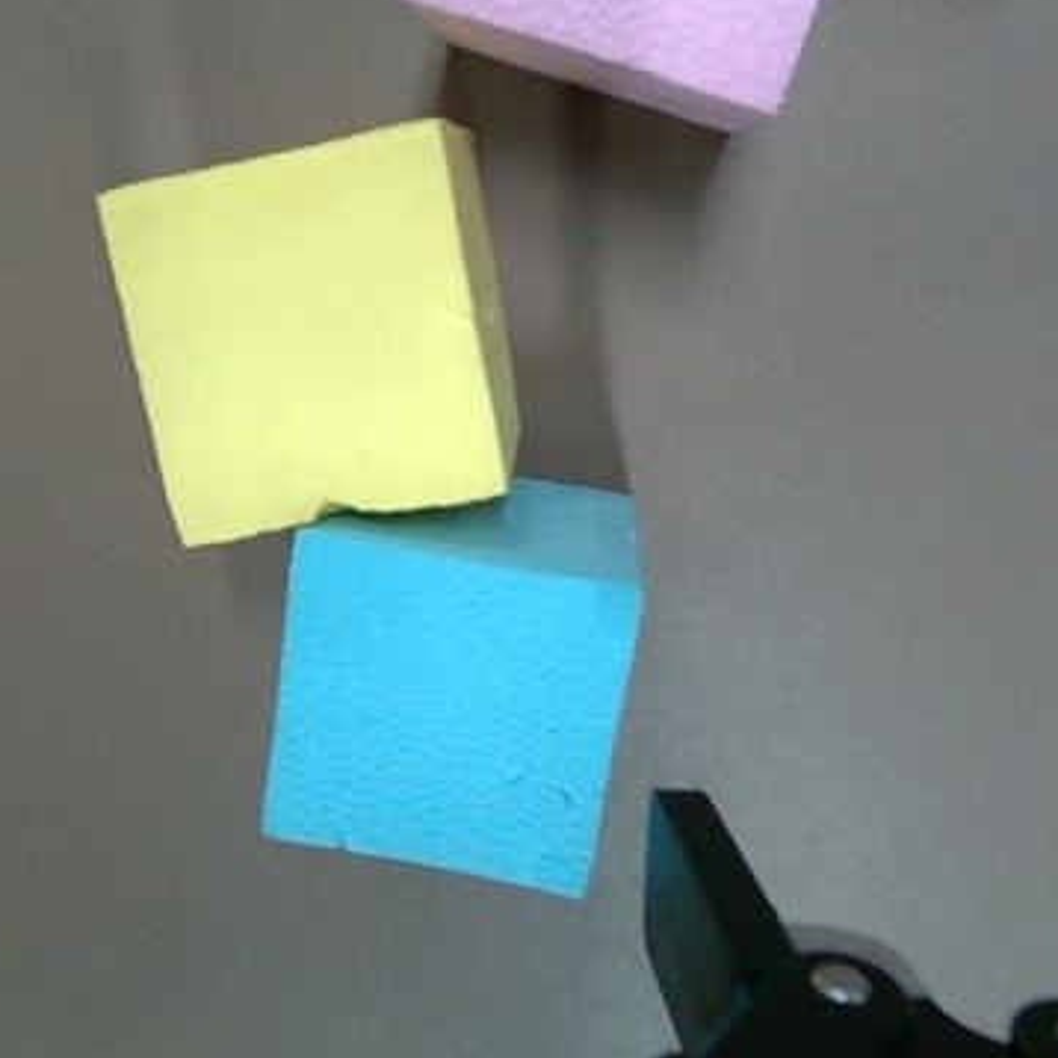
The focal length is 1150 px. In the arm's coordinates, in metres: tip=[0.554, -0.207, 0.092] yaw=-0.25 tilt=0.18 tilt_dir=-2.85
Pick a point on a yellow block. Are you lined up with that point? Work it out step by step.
Yellow block: pixel (305, 291)
Spot straight below the gripper: (356, 734)
Offset right in the picture: about -0.007 m
Offset up in the picture: about 0.077 m
Picture right, in the arm's axes = (cos(yaw), sin(yaw)) = (cos(-0.25), sin(-0.25)) = (0.969, -0.247)
Picture up, in the arm's axes = (-sin(yaw), cos(yaw)) = (0.247, 0.969)
Move = offset right * picture right + offset up * picture up = -0.007 * (0.969, -0.247) + 0.077 * (0.247, 0.969) = (0.012, 0.076) m
Target = tip + move = (0.554, -0.207) + (0.012, 0.076) = (0.566, -0.131) m
Length of the move = sqrt(0.012^2 + 0.076^2) = 0.077 m
Lined up (within 0.02 m)? 0.077 >= 0.02, so no
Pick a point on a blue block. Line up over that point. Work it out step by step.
Blue block: pixel (456, 639)
Spot straight below the gripper: (356, 734)
Offset right in the picture: about 0.017 m
Offset up in the picture: about 0.018 m
Picture right, in the arm's axes = (cos(yaw), sin(yaw)) = (cos(-0.25), sin(-0.25)) = (0.969, -0.247)
Picture up, in the arm's axes = (-sin(yaw), cos(yaw)) = (0.247, 0.969)
Move = offset right * picture right + offset up * picture up = 0.017 * (0.969, -0.247) + 0.018 * (0.247, 0.969) = (0.021, 0.013) m
Target = tip + move = (0.554, -0.207) + (0.021, 0.013) = (0.575, -0.194) m
Length of the move = sqrt(0.021^2 + 0.013^2) = 0.025 m
Lined up to begin with (within 0.02 m)? 0.025 >= 0.02, so no
